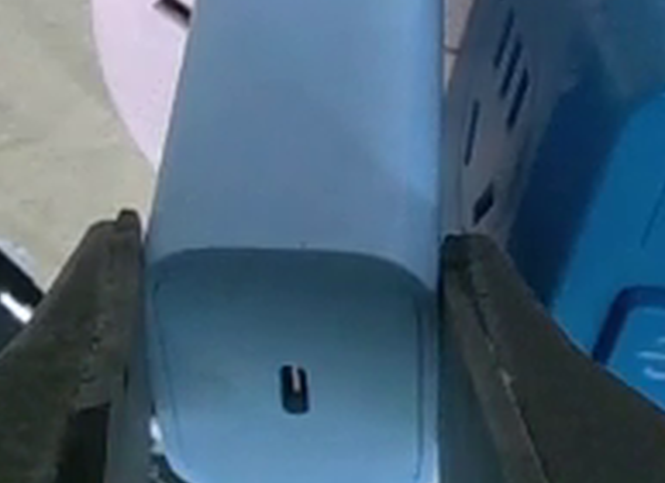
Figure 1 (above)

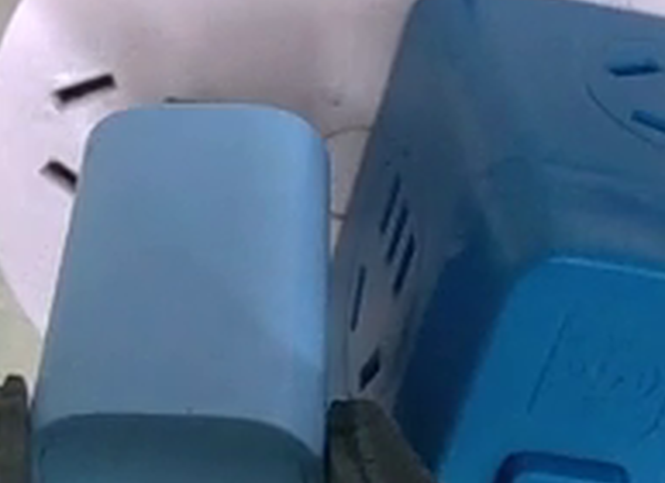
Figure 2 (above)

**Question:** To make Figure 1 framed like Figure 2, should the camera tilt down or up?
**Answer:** up

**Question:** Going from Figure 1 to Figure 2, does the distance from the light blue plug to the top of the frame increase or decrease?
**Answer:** increase

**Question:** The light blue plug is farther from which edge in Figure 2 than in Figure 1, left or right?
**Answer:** right

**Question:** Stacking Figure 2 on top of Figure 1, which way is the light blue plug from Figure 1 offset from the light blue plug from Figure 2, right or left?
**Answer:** right

